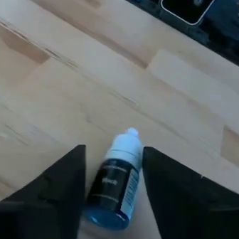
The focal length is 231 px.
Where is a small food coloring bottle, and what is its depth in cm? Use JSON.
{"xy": [113, 183], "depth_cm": 8.9}
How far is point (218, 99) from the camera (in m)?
0.186
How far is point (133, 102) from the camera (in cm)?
15.3
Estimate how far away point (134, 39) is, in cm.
20.6
